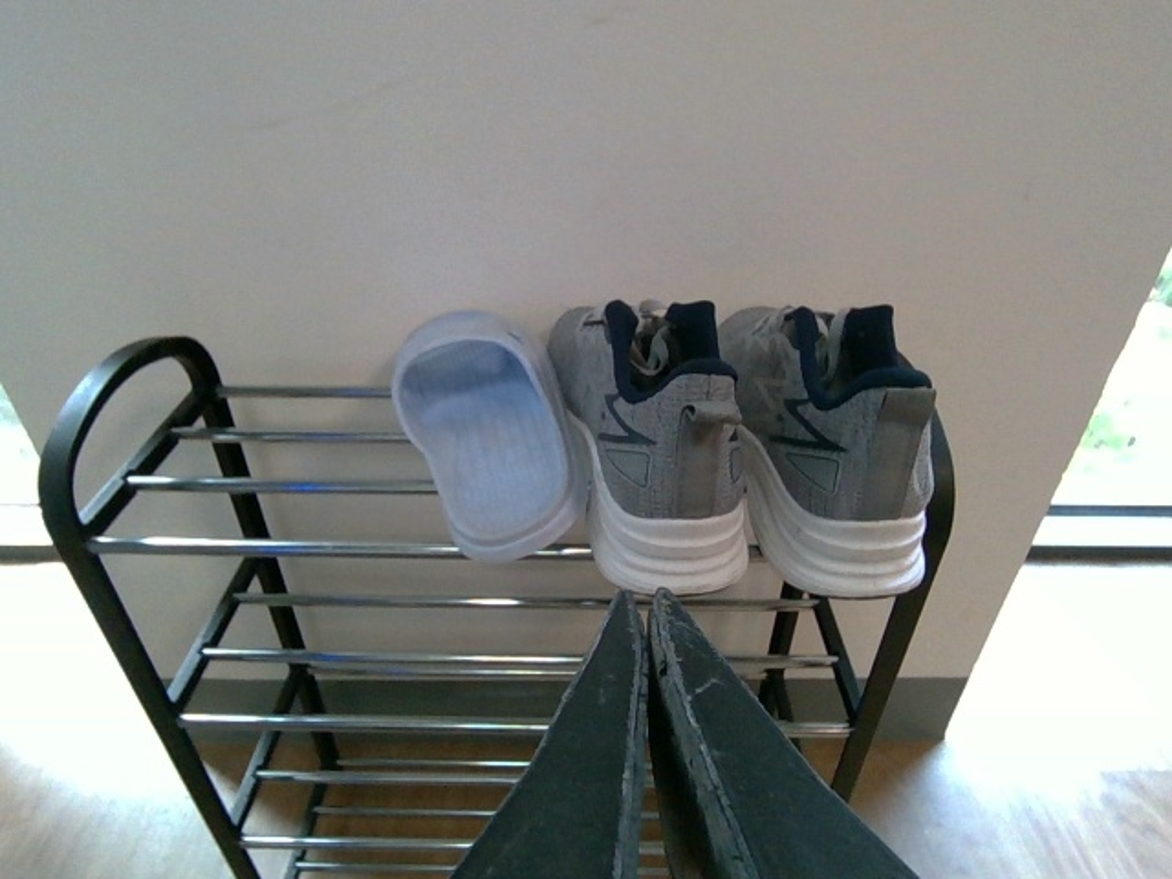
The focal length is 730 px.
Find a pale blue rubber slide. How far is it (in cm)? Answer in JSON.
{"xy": [473, 389], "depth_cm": 48.4}
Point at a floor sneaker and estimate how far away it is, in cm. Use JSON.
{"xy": [835, 411], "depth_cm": 32.7}
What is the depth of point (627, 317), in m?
0.38
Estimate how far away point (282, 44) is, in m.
0.45
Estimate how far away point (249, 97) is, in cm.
46.1
